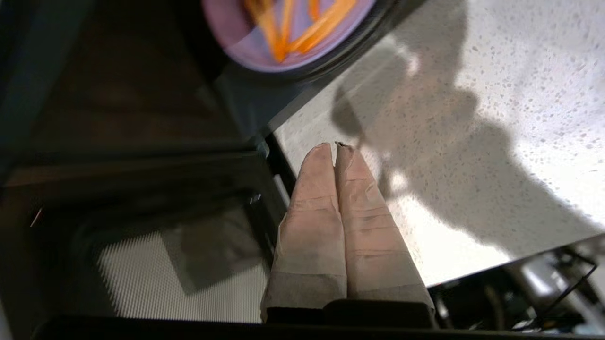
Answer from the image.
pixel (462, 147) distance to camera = 0.287 m
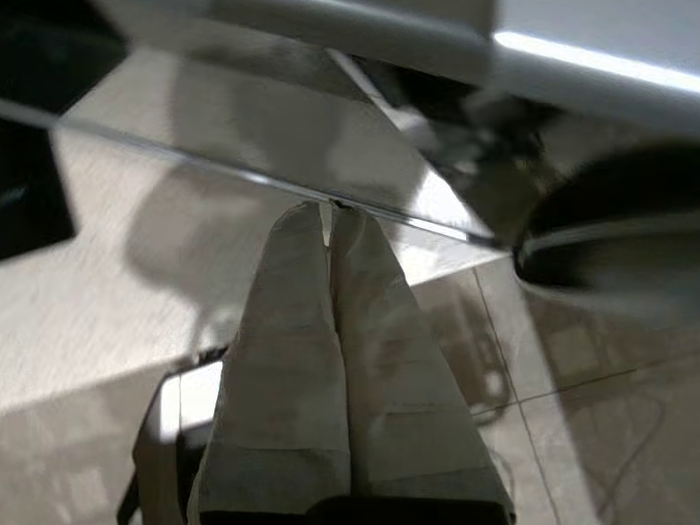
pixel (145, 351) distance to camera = 0.367 m
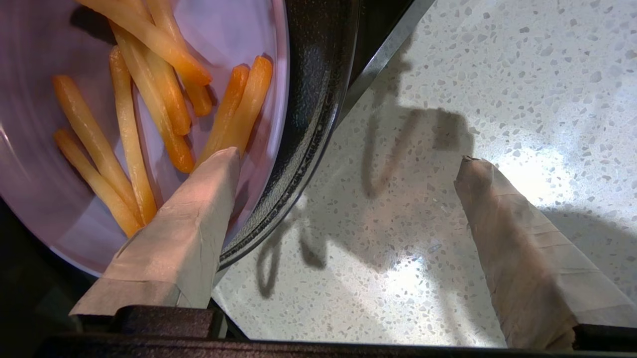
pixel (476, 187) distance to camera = 0.110 m
